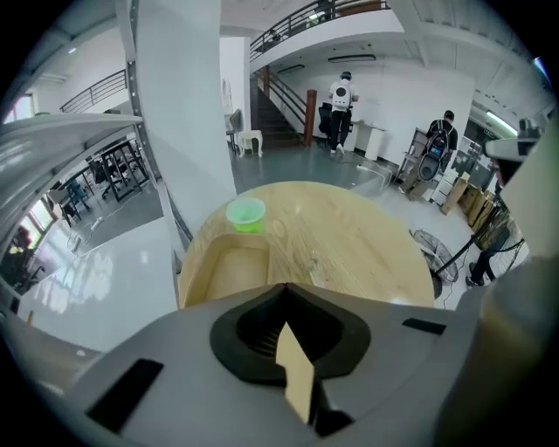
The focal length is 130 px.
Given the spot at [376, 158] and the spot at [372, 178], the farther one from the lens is the spot at [376, 158].
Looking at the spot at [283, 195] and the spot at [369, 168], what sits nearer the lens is the spot at [283, 195].
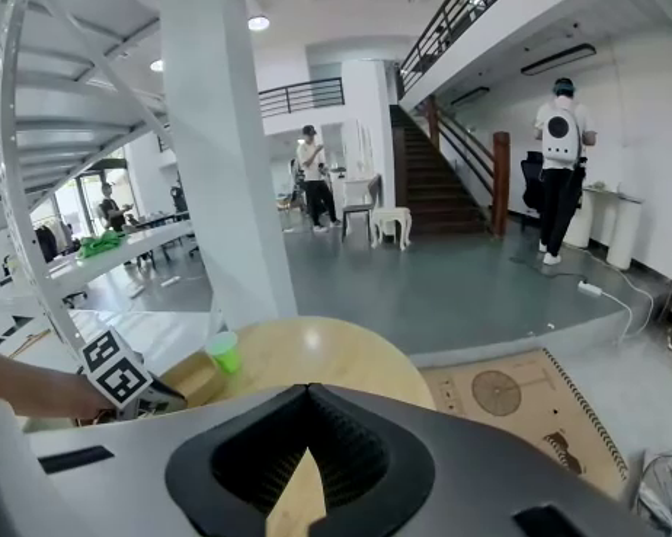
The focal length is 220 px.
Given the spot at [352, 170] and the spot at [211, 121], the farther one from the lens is the spot at [352, 170].
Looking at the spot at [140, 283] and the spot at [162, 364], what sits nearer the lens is the spot at [162, 364].
